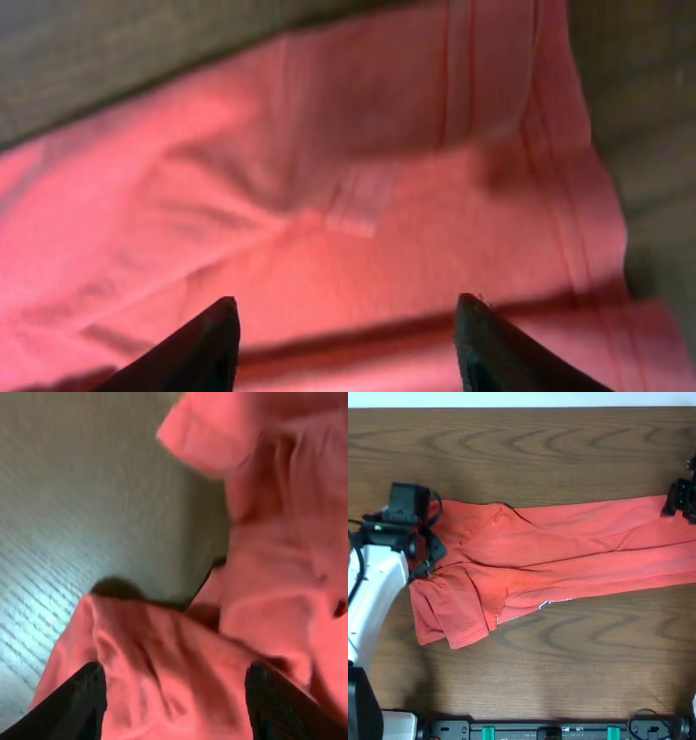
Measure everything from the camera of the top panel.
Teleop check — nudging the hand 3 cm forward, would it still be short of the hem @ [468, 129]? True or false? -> true
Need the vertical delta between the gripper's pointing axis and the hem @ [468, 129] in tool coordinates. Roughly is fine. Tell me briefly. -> 4 cm up relative to the gripper axis.
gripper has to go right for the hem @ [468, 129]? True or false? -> true
